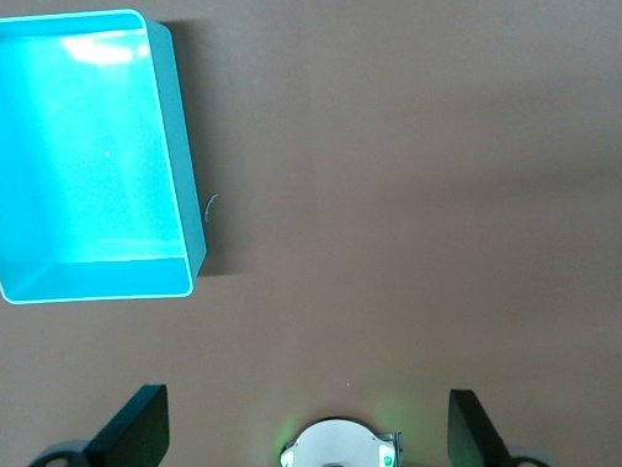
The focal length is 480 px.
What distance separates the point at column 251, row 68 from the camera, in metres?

0.593 metres

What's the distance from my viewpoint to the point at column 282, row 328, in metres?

0.722 metres

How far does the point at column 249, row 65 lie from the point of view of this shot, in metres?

0.592 metres

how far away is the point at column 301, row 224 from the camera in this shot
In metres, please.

0.662 metres

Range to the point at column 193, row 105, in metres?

0.614 metres

